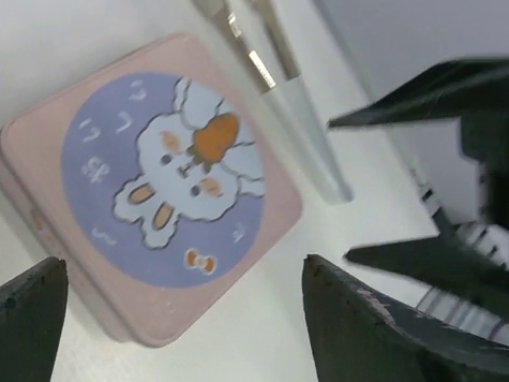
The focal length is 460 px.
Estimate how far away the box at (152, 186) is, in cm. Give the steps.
Actual size ≈ 18.1 cm
Edge pixels: (78, 83), (227, 289)
Size in the image = √((227 - 78)² + (289 - 83)²) = 254 px
Distance = focal length × actual size / size in the image = 460 × 18.1 / 254 = 32.8 cm
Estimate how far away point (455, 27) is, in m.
0.55
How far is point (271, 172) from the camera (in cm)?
37.9
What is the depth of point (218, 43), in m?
0.47
